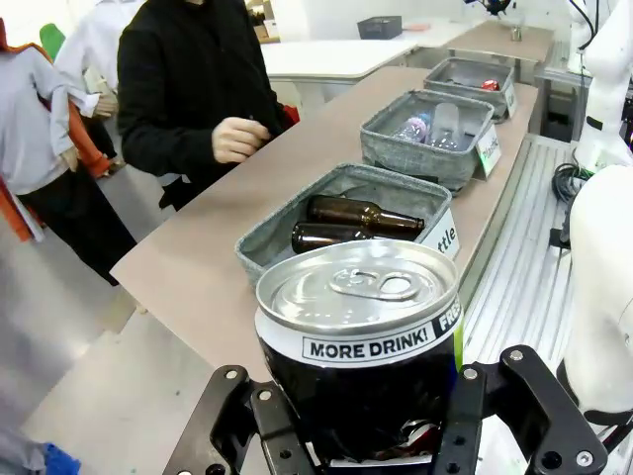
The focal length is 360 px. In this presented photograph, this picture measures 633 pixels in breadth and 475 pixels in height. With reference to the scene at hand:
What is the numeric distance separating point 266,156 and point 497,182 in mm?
531

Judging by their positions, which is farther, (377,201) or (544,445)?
(377,201)

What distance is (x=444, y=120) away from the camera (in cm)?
77.8

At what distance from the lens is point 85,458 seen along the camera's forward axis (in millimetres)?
1179

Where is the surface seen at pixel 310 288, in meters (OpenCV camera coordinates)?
(-0.002, 0.014, 0.112)

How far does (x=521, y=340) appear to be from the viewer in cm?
53.3

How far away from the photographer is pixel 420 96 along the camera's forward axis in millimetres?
797

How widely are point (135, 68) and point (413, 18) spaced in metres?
2.423

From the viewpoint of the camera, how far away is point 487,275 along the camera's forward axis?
647mm

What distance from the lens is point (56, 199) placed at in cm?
111.6

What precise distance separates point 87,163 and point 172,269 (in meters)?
0.998

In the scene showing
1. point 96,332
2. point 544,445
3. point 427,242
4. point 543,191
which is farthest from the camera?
point 96,332

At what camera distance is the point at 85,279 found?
159.3 cm

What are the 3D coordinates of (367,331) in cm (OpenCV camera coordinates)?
(1.3, 2.3, 8.9)

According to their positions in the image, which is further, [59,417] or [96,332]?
[96,332]

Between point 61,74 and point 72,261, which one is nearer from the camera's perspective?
point 61,74

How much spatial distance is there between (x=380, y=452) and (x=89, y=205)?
150.1 centimetres

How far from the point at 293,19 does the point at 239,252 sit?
6.743 feet

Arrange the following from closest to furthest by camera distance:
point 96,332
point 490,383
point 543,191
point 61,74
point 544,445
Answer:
point 544,445, point 490,383, point 543,191, point 61,74, point 96,332

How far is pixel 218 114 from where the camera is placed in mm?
891

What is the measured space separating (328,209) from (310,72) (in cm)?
95.3

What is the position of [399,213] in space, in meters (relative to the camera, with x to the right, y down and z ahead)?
(0.131, -0.047, 0.558)

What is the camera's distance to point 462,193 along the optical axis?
2.096 ft
